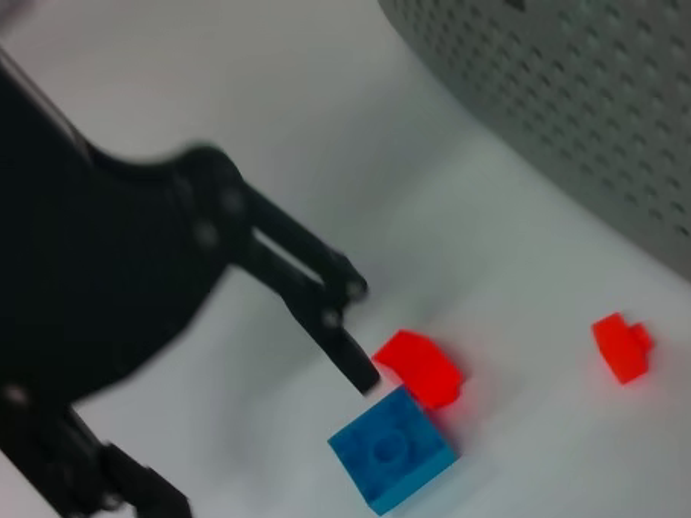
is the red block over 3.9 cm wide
no
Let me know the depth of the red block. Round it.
31 cm
